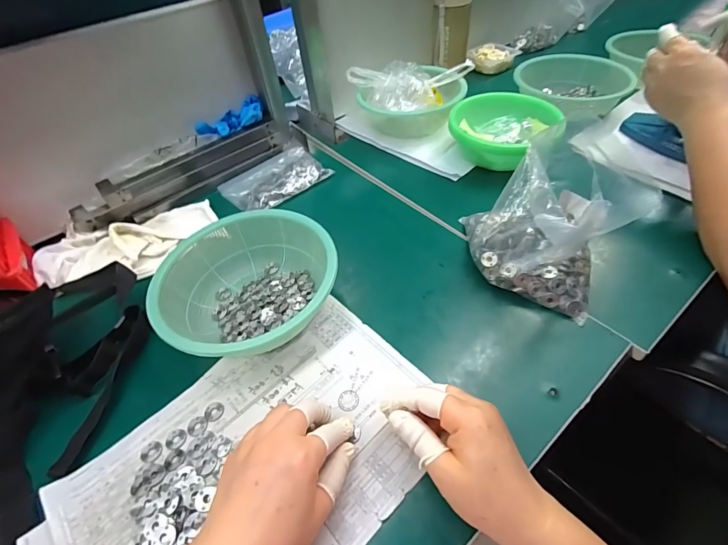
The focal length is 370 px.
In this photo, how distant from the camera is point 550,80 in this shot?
2.271ft

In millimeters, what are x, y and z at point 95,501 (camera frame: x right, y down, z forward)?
(-218, 186, 311)

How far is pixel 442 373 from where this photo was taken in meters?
0.382

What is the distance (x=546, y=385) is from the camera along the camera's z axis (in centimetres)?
34.3

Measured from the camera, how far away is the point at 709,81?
0.415 metres

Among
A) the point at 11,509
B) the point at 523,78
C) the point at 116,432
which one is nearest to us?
the point at 11,509

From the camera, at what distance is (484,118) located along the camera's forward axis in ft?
1.942

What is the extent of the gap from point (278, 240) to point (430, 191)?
0.786ft

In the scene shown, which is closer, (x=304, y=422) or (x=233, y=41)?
(x=304, y=422)

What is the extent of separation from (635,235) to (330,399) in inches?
17.26

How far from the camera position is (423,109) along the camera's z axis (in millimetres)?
595

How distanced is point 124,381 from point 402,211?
380 millimetres

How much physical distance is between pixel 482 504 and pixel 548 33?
1021 mm

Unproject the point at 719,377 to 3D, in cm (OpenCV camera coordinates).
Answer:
(45.8, 13.4, 47.0)

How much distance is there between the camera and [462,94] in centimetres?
61.3

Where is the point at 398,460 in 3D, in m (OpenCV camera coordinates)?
(0.029, 0.153, 0.307)

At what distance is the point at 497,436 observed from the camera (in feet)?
0.824

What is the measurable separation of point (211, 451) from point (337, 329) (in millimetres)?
158

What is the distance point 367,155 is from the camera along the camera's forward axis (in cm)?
63.0

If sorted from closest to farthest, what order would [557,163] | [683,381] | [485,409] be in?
[485,409], [557,163], [683,381]

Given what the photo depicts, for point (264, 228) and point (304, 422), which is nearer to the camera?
point (304, 422)

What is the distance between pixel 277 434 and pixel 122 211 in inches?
17.33
